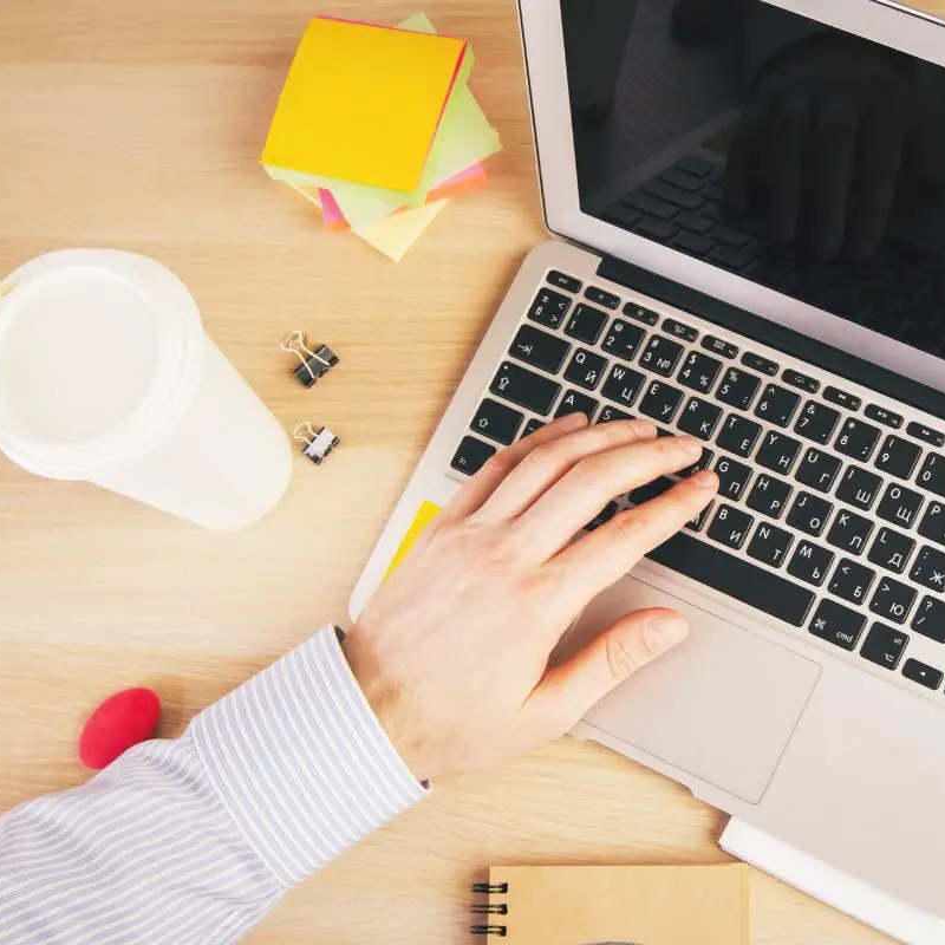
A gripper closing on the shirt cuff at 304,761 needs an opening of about 8.6 centimetres.
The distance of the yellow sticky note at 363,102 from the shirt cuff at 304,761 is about 32.1 centimetres.
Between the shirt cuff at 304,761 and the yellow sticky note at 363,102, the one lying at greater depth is the yellow sticky note.
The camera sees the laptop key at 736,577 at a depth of 65.6 centimetres.
